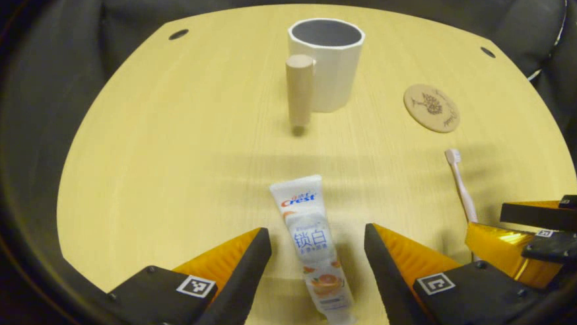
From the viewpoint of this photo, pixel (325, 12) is 17 inches away.
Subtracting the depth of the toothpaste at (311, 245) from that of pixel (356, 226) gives 1 inch.
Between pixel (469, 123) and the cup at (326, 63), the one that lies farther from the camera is pixel (469, 123).
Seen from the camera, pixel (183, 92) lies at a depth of 11 inches.
